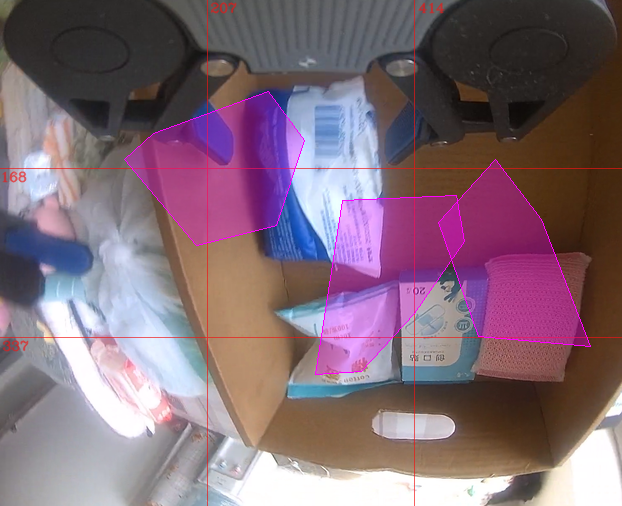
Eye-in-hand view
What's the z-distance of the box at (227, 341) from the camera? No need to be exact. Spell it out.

Twenty centimetres

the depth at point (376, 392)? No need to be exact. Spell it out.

Twenty-nine centimetres

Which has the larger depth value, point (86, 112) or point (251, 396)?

Point (251, 396)

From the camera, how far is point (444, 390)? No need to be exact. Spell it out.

Twenty-seven centimetres

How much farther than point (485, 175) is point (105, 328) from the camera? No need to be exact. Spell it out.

Twenty-seven centimetres

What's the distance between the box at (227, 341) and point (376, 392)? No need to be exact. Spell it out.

Seventeen centimetres

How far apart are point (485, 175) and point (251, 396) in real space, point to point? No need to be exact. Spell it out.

Twenty-five centimetres

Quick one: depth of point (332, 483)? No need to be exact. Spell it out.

One hundred forty-two centimetres

